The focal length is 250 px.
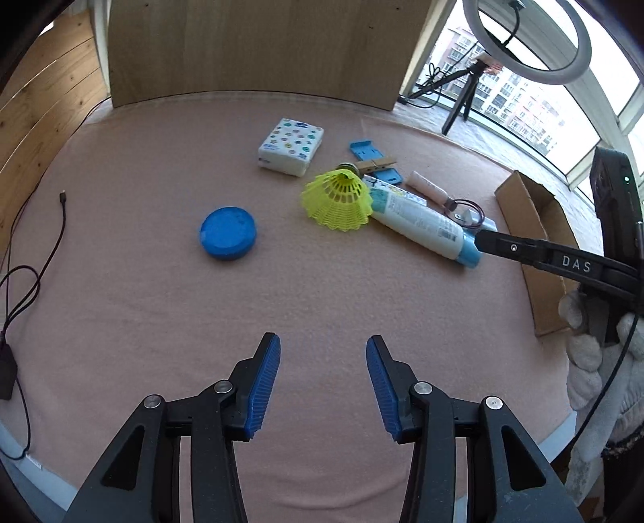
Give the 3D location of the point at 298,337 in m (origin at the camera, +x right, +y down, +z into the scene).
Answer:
(-0.019, 0.048, 0.187)

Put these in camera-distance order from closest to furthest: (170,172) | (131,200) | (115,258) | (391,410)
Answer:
(391,410)
(115,258)
(131,200)
(170,172)

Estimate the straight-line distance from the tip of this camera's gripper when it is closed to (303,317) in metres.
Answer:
0.065

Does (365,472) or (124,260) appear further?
(124,260)

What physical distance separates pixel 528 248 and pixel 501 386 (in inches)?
6.54

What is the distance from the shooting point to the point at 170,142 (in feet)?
0.799

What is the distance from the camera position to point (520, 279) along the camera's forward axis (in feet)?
0.892

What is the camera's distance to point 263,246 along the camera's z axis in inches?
8.35

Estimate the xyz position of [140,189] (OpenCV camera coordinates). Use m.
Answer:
(-0.204, -0.095, 0.209)

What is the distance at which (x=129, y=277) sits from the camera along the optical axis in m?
0.172

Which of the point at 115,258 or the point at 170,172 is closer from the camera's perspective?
the point at 115,258

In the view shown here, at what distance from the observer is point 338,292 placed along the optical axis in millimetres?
209

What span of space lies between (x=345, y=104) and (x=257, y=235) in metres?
0.303

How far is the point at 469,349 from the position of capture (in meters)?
0.212

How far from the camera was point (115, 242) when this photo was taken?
7.09 inches

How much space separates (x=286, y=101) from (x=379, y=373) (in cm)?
39.7

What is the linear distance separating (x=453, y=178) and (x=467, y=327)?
0.231 metres

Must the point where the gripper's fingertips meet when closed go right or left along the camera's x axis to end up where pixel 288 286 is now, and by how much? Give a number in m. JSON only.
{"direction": "left", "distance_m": 0.029}

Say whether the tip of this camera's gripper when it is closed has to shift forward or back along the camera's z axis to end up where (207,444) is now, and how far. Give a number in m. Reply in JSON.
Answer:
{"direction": "back", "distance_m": 0.081}

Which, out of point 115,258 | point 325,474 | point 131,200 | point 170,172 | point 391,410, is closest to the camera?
point 391,410

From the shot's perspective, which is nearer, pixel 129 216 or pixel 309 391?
pixel 309 391

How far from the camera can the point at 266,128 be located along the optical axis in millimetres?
281

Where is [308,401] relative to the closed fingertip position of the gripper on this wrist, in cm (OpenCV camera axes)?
(-1.1, 6.0, 3.8)

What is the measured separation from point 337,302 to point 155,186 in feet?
0.758

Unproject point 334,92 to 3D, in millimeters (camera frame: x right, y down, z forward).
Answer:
(19, -312, 340)

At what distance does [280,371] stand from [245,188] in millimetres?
178

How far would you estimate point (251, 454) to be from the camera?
142mm
